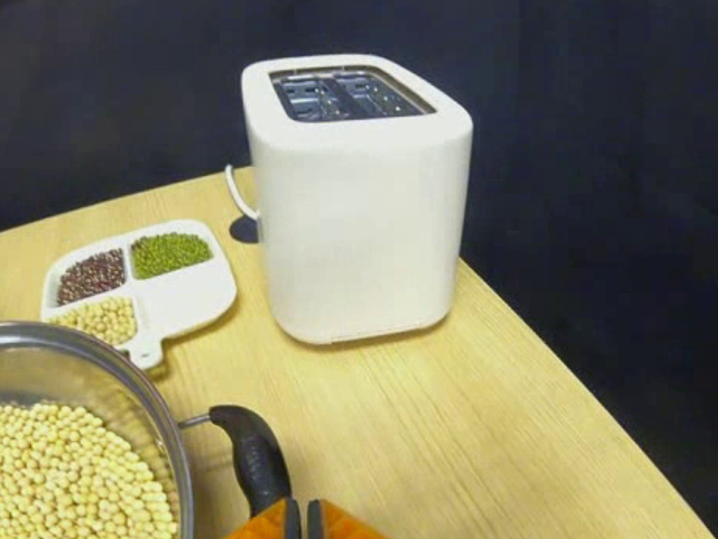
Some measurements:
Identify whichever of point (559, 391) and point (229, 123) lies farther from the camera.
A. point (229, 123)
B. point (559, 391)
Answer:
A.
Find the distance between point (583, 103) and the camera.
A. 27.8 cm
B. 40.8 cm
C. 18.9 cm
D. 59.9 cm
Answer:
D.
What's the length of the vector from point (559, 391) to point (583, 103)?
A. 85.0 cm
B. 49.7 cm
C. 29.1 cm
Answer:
B.
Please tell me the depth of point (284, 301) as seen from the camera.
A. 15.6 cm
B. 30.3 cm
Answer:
B.
